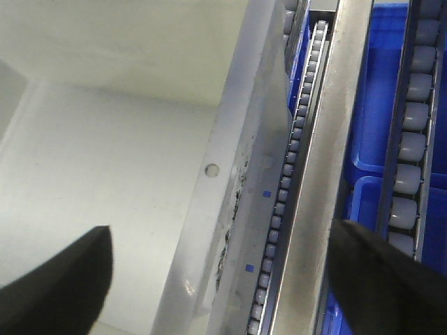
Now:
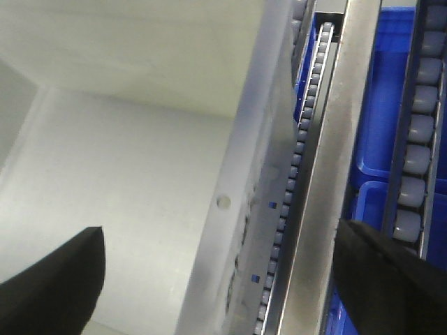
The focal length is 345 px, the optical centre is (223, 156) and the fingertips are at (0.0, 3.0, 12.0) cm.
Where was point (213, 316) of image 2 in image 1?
[201, 288]
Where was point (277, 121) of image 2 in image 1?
[269, 107]
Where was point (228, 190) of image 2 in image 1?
[217, 158]
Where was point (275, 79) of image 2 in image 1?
[265, 54]
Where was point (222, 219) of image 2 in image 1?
[210, 186]
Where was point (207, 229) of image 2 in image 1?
[195, 197]
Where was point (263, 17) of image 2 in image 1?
out of view
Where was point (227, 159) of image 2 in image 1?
[215, 128]
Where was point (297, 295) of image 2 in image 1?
[292, 284]
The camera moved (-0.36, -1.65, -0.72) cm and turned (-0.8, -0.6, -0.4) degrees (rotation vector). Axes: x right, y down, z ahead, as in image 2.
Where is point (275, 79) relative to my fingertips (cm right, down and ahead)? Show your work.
Same point in image 1: (265, 54)
Lens distortion: small
With the camera's turn undone = (265, 54) rotated by (0.8, 0.6, 0.4) degrees = (270, 49)
Parallax in y = 49 - 79 = -30 px
Pixels from centre = 49 - 156 = -107 px
Depth = (focal length * move down - pixels from centre * move ahead) / parallax = (345 * (-1.65) - (-107) * (-0.72)) / (-30) = (-569.25 - 77.04) / (-30) = -646.29 / (-30) = 21.5 cm
Right of the camera = (x - centre x) * depth / focal length = (275 - 223) * 21.5 / 345 = 3.2 cm
Down from the camera = (y - centre y) * depth / focal length = (79 - 156) * 21.5 / 345 = -4.8 cm
Offset = (right, down, depth) - fingertips = (3.2, -4.8, 21.5) - (0.0, 3.0, 12.0) = (3.2, -7.8, 9.5) cm
If I closed now, would that point be between the fingertips? no
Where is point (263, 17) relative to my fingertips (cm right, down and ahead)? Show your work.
Same point in image 1: out of view, so can't triangulate
Depth by eye ~ 21.7 cm
Right of the camera = (x - centre x) * depth / focal length = (263 - 223) * 21.7 / 345 = 2.5 cm
Down from the camera = (y - centre y) * depth / focal length = (17 - 156) * 21.7 / 345 = -8.7 cm
Offset = (right, down, depth) - fingertips = (2.5, -8.7, 21.7) - (0.0, 3.0, 12.0) = (2.5, -11.7, 9.7) cm
If I closed now, would that point be between the fingertips? no
